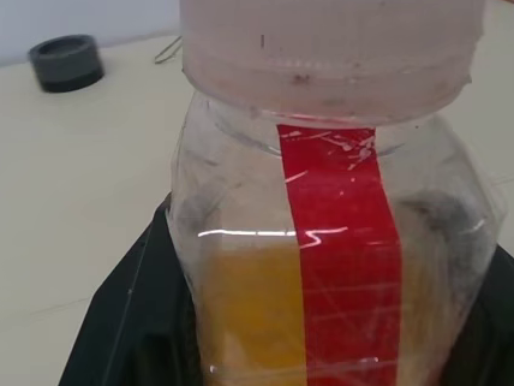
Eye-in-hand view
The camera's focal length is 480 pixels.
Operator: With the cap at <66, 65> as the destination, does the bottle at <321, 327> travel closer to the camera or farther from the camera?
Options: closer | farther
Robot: farther
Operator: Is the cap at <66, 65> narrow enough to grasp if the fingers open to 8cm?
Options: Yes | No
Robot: Yes
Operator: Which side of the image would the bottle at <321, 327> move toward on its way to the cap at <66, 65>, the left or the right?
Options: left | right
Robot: left
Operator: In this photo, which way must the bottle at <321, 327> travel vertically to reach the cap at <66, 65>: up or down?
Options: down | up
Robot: up
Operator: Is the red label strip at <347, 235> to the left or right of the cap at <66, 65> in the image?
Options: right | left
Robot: right
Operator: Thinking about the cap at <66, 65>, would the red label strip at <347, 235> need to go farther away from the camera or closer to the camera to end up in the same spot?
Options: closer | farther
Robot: farther
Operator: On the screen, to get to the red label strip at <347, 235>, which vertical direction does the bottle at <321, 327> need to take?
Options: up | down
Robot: up
